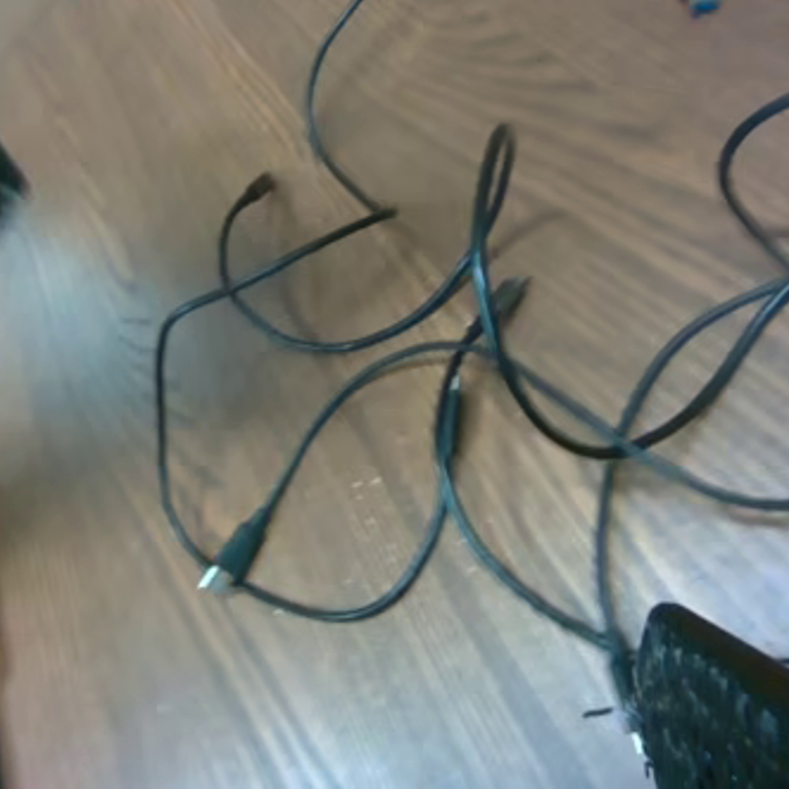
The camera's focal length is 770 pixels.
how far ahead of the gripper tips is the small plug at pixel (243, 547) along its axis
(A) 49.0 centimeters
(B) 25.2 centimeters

(B) 25.2 centimeters

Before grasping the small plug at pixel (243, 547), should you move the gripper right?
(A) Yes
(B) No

(B) No

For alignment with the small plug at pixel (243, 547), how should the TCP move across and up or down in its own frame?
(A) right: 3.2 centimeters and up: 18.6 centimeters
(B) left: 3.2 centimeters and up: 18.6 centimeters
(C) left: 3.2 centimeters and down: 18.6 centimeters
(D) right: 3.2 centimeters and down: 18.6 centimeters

(C) left: 3.2 centimeters and down: 18.6 centimeters

